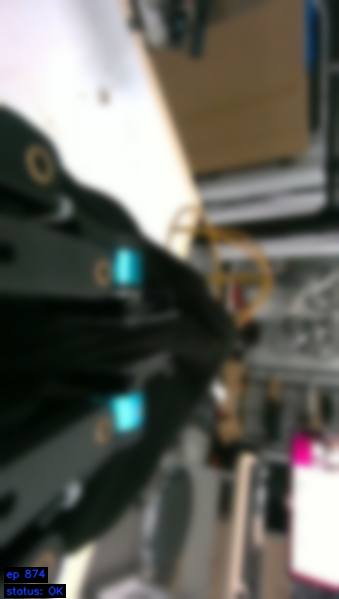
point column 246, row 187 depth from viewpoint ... 2.02 m
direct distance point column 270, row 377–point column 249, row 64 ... 2.53 m
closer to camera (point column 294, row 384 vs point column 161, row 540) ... point column 161, row 540
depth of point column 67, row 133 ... 0.41 m
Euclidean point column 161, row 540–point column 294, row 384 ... 2.51 m
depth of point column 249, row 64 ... 1.64 m
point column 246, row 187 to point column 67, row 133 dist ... 1.81 m
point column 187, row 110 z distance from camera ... 1.89 m
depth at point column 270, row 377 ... 3.03 m
